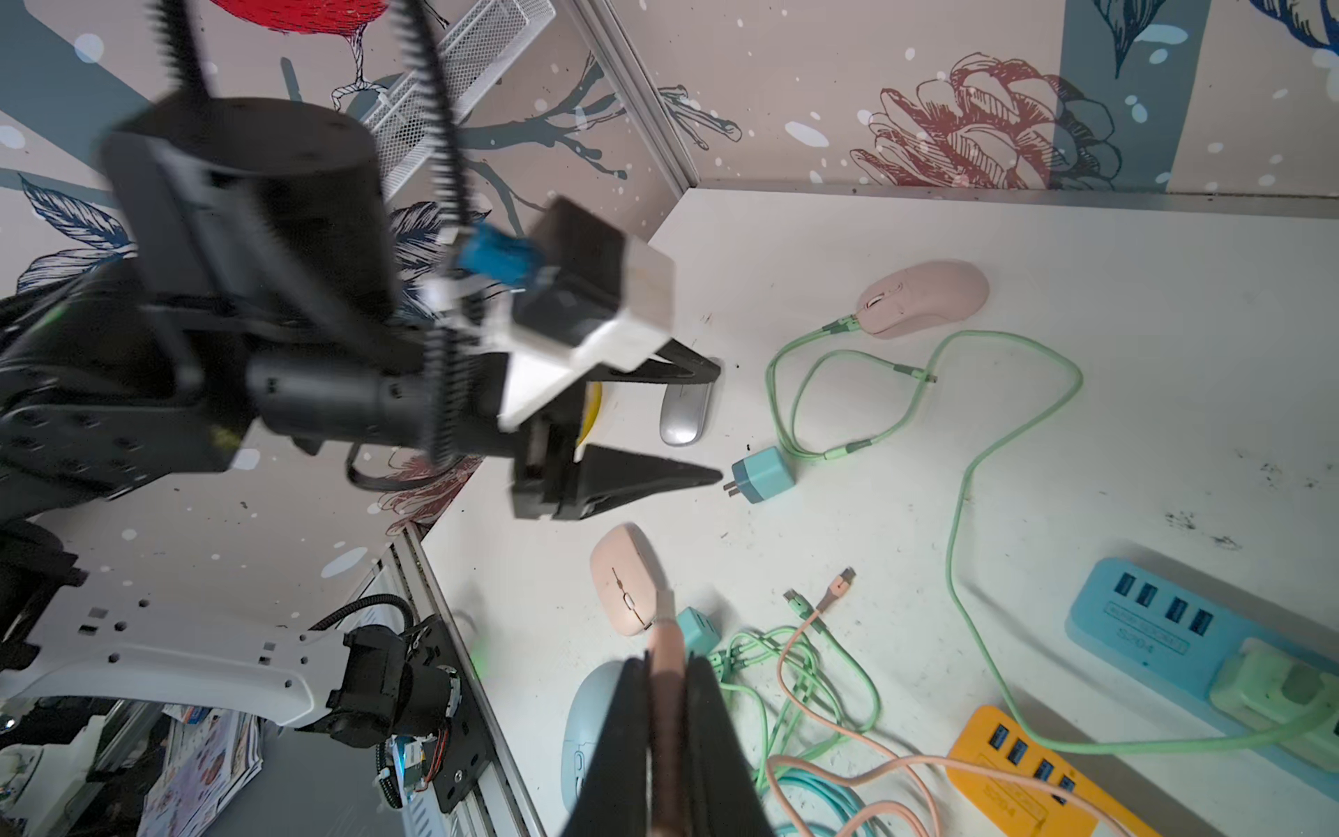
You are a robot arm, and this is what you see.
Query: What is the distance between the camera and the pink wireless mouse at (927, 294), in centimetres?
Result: 43.0 centimetres
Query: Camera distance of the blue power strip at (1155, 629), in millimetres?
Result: 257 millimetres
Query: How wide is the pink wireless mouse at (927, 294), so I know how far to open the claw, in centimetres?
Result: 5.5 centimetres
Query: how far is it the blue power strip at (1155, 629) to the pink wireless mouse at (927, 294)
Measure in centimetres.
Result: 27.5 centimetres
